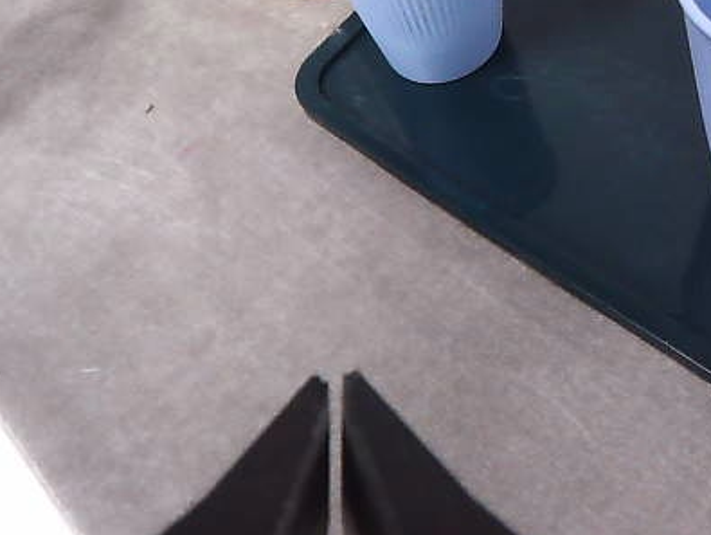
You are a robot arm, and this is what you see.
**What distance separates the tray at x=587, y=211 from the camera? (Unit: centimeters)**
31.4 centimeters.

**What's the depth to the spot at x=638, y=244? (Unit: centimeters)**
30.2 centimeters.

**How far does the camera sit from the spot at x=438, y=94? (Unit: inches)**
14.3 inches.

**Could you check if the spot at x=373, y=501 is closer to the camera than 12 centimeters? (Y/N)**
Y.

